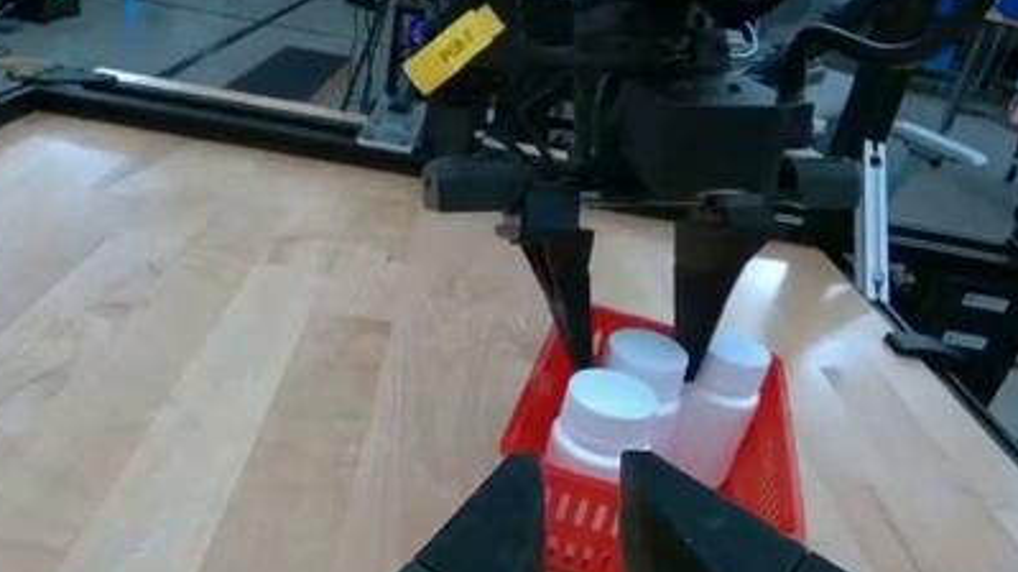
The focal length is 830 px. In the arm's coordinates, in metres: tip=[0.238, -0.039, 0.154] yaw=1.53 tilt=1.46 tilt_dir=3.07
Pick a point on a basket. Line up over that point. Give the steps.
Basket: at (761, 481)
Where the gripper would land: below the image
Error right in the image: about 0.127 m
Error up in the image: about 0.193 m
Image right, in the arm's axes = (cos(yaw), sin(yaw)) = (cos(1.53), sin(1.53)) = (0.041, 0.999)
Image up, in the arm's axes = (-sin(yaw), cos(yaw)) = (-0.999, 0.041)
Move = error right * image right + error up * image up = 0.127 * (0.041, 0.999) + 0.193 * (-0.999, 0.041) = (-0.188, 0.135) m
Target = tip + move = (0.238, -0.039) + (-0.188, 0.135) = (0.050, 0.096) m
Distance to move = sqrt((-0.188)^2 + 0.135^2) = 0.231 m
Lined up before moving (within 0.02 m)? 0.231 >= 0.02, so no
